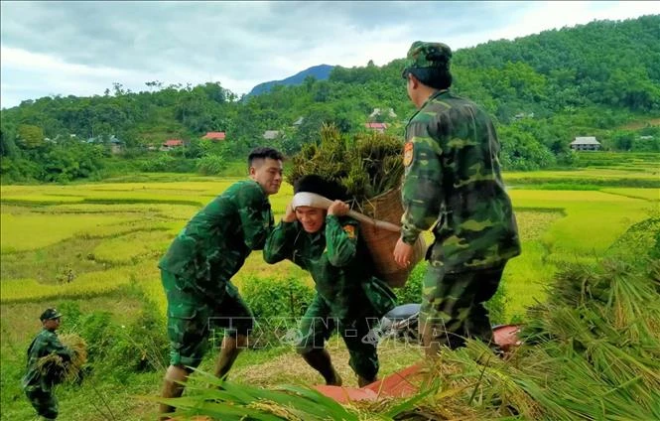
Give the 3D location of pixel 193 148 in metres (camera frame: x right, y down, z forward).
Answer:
(-4.00, -1.81, 17.44)

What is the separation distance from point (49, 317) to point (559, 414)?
4187 mm

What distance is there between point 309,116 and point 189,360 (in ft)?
16.9

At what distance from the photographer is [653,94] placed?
545 cm

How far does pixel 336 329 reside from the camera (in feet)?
11.3

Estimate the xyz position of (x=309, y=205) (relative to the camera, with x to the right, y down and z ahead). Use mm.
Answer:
(-104, -27, 2971)

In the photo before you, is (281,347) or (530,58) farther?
(530,58)

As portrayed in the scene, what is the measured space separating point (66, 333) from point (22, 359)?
262 centimetres

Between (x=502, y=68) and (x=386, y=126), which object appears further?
(x=502, y=68)

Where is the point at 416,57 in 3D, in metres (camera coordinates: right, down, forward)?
(0.38, -0.67, 2.60)

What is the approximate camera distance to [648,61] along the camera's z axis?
18.8ft

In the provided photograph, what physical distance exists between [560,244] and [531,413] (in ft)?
22.8

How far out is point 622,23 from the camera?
664cm

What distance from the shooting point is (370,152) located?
10.1 feet

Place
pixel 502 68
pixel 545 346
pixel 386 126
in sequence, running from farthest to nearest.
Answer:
pixel 502 68 → pixel 386 126 → pixel 545 346

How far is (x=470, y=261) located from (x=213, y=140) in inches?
528

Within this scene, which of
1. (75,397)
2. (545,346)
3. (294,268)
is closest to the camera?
(545,346)

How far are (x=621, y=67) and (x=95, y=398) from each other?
6168mm

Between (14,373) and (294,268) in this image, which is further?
(294,268)

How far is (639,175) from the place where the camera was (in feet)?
19.4

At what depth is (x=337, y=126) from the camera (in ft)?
11.0

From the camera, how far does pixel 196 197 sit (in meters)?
17.9

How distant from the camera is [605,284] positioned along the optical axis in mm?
2652
